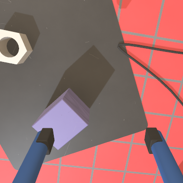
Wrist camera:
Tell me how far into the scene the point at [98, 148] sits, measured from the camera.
The camera sees the point at [98, 148] at a depth of 273 mm.
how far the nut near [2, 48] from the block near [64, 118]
Measured in 3D, the distance from the nut near [2, 48] to the block near [64, 118] is 123 mm.
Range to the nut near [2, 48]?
From where the picture was taken, the nut near [2, 48] is about 223 mm away.
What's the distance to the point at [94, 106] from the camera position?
The z-distance from the camera to the point at [94, 106] is 253 mm.
